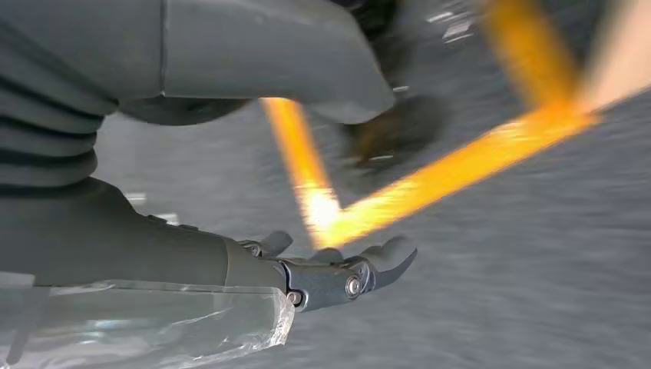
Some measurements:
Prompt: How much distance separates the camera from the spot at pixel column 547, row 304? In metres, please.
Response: approximately 0.252 metres

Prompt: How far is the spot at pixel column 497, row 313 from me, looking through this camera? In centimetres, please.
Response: approximately 26.8 centimetres

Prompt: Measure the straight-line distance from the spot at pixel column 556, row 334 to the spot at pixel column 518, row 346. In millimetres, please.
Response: approximately 29 millimetres

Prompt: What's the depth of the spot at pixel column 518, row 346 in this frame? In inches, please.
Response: approximately 10.3 inches

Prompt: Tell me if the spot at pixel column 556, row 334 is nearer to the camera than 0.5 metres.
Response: yes

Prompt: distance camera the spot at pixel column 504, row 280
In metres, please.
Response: approximately 0.263 metres

